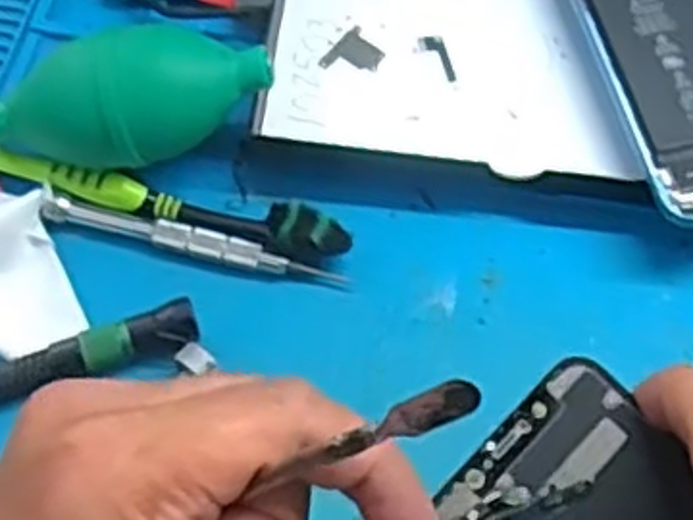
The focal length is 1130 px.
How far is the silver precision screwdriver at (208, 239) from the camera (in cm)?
39.9
